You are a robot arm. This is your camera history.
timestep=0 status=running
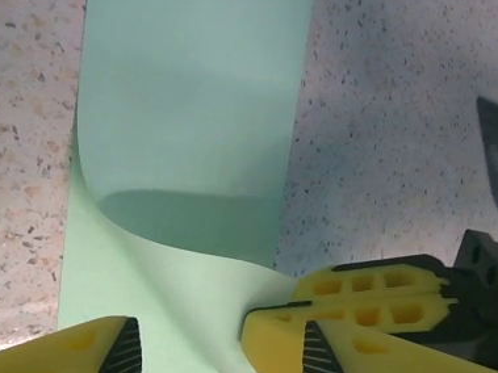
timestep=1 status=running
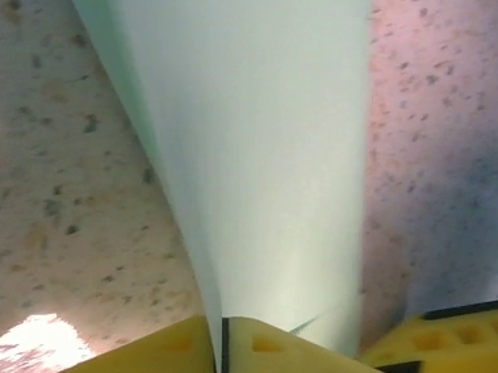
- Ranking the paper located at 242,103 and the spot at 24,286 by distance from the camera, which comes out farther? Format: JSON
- {"estimate": "paper located at 242,103"}
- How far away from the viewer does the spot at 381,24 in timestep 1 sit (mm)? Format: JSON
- {"estimate_mm": 142}
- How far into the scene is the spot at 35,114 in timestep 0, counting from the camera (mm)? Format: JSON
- {"estimate_mm": 148}
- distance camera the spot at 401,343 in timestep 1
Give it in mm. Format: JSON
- {"estimate_mm": 158}
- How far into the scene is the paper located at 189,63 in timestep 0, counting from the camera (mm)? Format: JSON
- {"estimate_mm": 184}
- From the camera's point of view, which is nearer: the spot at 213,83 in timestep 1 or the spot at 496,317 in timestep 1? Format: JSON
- {"estimate": "spot at 213,83 in timestep 1"}
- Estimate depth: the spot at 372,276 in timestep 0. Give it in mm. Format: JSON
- {"estimate_mm": 183}
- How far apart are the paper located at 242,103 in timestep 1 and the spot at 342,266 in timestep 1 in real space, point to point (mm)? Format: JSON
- {"estimate_mm": 63}
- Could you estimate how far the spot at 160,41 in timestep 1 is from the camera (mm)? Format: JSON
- {"estimate_mm": 102}
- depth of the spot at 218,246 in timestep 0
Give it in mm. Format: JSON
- {"estimate_mm": 206}
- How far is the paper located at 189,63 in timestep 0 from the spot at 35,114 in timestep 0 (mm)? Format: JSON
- {"estimate_mm": 60}
